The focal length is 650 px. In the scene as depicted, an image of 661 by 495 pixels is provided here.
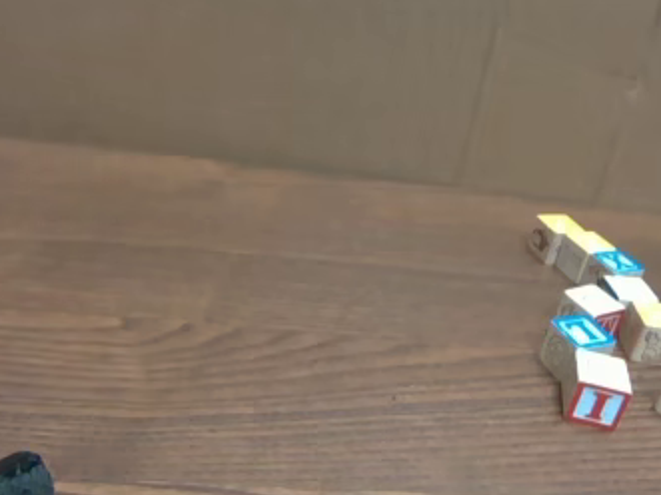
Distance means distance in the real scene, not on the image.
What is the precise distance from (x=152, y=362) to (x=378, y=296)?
15.7 cm

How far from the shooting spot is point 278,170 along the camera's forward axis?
0.610 metres

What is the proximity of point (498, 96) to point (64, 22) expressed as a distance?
14.95 inches

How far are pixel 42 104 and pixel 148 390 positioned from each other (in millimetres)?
360

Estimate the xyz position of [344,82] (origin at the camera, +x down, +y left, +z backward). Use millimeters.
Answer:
(-147, -14, -586)

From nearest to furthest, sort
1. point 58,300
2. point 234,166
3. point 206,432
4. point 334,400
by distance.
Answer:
point 206,432
point 334,400
point 58,300
point 234,166

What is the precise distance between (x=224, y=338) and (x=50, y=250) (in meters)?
0.148

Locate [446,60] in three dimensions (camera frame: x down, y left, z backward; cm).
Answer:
(-16.6, -10.4, -57.5)

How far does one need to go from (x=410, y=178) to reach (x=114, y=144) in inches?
10.89

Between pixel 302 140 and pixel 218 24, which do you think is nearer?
pixel 218 24

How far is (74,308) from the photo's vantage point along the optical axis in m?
0.397

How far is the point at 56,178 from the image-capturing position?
0.542 meters

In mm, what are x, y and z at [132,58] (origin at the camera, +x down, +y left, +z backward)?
(-162, 169, -577)

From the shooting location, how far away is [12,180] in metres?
0.530

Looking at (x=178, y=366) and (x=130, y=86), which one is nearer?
(x=178, y=366)

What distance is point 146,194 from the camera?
0.537m

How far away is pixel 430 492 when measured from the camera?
0.998ft

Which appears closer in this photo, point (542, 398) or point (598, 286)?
point (542, 398)

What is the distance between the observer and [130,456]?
30.6 cm

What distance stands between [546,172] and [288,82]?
10.34 inches

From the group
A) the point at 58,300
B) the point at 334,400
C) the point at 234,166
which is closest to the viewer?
the point at 334,400

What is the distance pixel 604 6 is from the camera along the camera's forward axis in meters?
0.551

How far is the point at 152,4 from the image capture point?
0.555 meters
